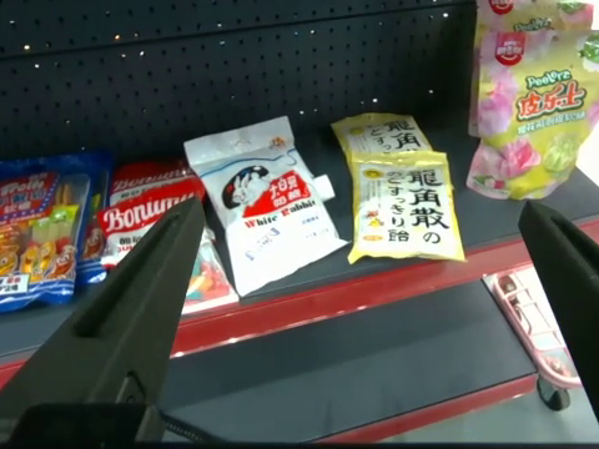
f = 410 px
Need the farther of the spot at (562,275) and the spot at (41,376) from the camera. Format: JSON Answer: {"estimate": "spot at (562,275)"}
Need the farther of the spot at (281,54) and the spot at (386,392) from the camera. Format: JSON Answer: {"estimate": "spot at (386,392)"}
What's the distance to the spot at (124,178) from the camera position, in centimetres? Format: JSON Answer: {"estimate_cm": 58.2}
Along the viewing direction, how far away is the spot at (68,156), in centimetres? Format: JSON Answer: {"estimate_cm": 57.3}
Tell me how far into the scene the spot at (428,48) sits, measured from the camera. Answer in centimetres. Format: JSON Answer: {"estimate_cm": 59.9}
